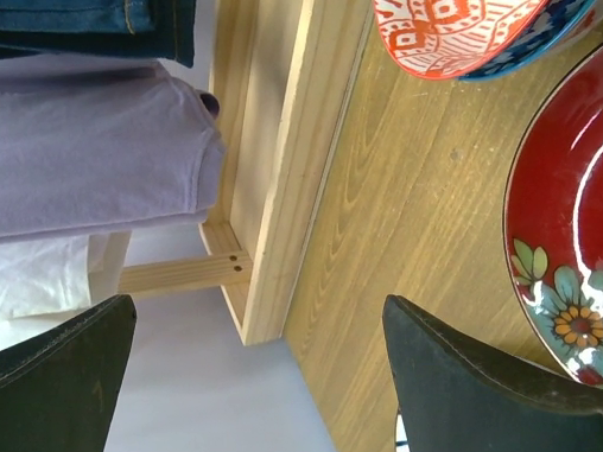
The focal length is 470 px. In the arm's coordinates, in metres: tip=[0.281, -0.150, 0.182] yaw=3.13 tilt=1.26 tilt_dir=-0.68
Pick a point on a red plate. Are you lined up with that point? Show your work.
Red plate: pixel (595, 230)
Going straight down, the gripper lands at: (573, 257)
Offset right in the picture ≈ 0.007 m
Offset up in the picture ≈ 0.013 m
Picture right, in the arm's axes = (cos(yaw), sin(yaw)) = (cos(3.13), sin(3.13)) = (-1.000, 0.012)
Picture up, in the arm's axes = (-sin(yaw), cos(yaw)) = (-0.012, -1.000)
Move = offset right × picture right + offset up × picture up = 0.007 × (-1.000, 0.012) + 0.013 × (-0.012, -1.000) = (-0.007, -0.013) m
New position = tip + move = (0.281, -0.150) + (-0.007, -0.013) = (0.274, -0.163) m
Distance to move = √((-0.007)² + (-0.013)²) = 0.015 m
Lined up (within 0.02 m)? 0.015 < 0.02, so yes
